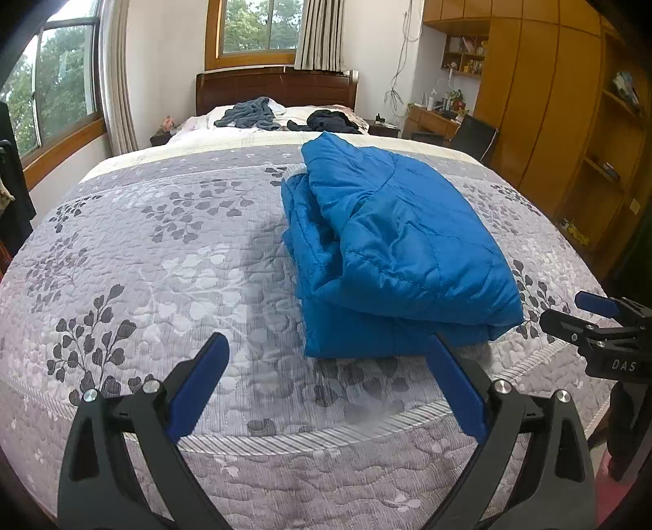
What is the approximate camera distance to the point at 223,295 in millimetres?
270

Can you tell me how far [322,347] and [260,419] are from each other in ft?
0.296

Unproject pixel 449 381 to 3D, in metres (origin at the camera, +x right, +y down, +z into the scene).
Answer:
(0.050, 0.046, 0.087)

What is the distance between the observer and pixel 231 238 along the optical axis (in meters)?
0.336

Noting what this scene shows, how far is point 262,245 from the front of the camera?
0.332 m

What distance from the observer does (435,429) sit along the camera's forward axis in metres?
0.185

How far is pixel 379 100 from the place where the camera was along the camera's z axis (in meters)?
2.442

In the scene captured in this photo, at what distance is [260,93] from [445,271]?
289.0 cm

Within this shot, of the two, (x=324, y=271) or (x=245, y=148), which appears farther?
(x=245, y=148)

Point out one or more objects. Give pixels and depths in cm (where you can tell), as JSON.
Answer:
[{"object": "black chair", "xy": [474, 134], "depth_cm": 150.3}, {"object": "blue quilted jacket", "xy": [391, 245], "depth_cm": 15.6}, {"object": "grey leaf-patterned bedspread", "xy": [155, 253], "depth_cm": 29.8}, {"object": "wooden headboard", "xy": [277, 87], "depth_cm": 212.9}, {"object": "desk", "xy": [433, 117], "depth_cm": 205.8}, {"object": "wooden wardrobe", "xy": [542, 106]}]

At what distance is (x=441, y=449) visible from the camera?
0.170 metres

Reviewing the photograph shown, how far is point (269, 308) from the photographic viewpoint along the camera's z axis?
26.7 cm

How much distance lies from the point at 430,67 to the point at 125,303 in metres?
3.547

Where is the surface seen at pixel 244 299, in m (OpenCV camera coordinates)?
(-0.096, 0.034, 0.270)

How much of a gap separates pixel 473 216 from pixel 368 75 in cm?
298.9

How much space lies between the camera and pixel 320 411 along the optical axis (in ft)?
0.646

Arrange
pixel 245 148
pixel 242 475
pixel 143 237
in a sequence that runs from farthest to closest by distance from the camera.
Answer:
1. pixel 245 148
2. pixel 143 237
3. pixel 242 475

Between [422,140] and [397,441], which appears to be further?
[422,140]
